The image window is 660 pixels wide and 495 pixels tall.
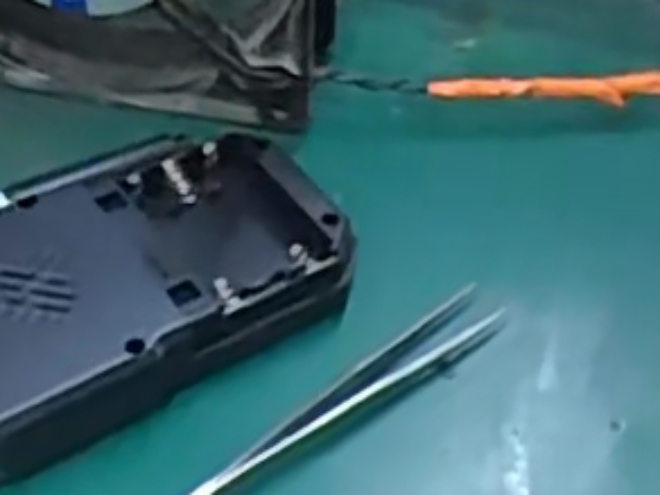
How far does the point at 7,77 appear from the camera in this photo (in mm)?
359

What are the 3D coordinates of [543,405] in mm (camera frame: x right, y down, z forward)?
(48, 35, 292)

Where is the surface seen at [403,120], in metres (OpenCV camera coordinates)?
(0.019, -0.034, 0.348)

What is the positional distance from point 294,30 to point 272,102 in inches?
1.00

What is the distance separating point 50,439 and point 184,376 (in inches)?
1.30

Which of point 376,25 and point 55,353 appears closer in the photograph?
point 55,353

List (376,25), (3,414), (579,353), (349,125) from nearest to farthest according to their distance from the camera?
(3,414) < (579,353) < (349,125) < (376,25)

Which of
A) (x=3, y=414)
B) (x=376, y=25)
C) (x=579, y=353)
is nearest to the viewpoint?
(x=3, y=414)

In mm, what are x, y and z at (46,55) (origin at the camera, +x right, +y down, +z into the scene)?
(-78, -53, 360)

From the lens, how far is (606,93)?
34.9cm

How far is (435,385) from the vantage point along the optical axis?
29.1 cm

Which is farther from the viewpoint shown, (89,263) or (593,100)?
(593,100)

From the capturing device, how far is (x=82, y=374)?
267 mm

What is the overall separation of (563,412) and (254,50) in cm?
12.1

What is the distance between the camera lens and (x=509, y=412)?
0.948 feet

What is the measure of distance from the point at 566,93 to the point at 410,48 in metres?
0.051

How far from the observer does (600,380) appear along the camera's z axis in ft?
0.975

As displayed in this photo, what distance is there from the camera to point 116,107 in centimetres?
35.5

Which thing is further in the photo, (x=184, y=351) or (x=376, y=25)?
(x=376, y=25)

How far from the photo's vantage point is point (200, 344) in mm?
284

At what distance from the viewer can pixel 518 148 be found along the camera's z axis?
0.353 metres

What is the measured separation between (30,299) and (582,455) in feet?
0.404
